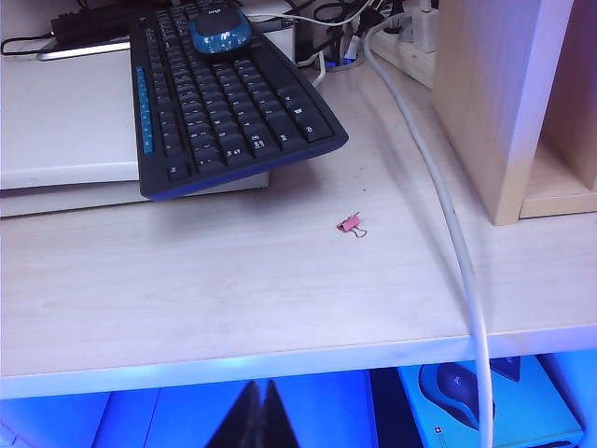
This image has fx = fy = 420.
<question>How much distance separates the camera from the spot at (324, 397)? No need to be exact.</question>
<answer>Roughly 40 inches.</answer>
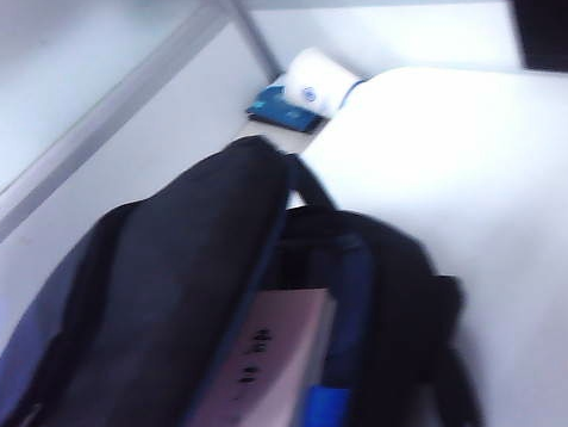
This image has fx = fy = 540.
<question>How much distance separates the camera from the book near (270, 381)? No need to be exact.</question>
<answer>Roughly 14 inches.</answer>
